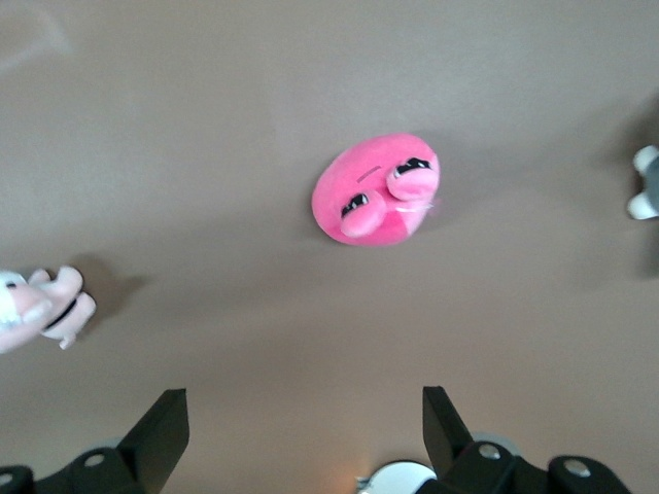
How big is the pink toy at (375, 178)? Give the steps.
Physical size ≈ 14.3 cm
Opposite edges: (375, 138), (375, 245)
Size in the image = 245 - 138 = 107 px
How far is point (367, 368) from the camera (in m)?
0.72
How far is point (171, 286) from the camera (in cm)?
69.9
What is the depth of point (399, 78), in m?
0.60
